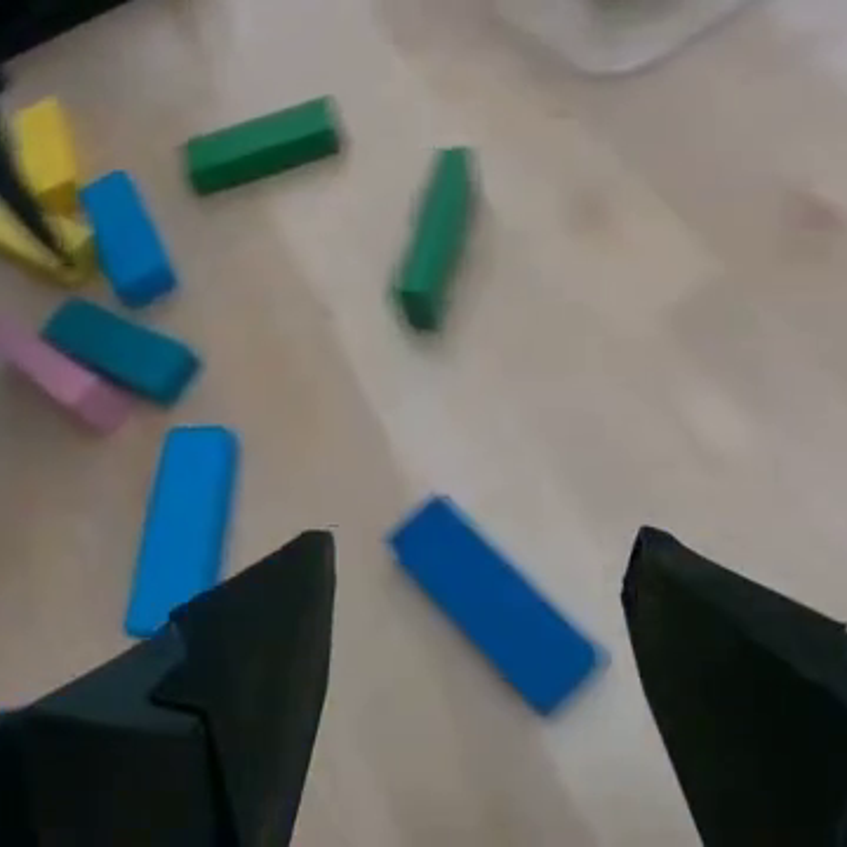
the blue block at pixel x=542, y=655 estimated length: 7 centimeters
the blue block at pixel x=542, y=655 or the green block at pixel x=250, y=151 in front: the blue block
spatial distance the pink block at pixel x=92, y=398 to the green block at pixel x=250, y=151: 14 centimeters
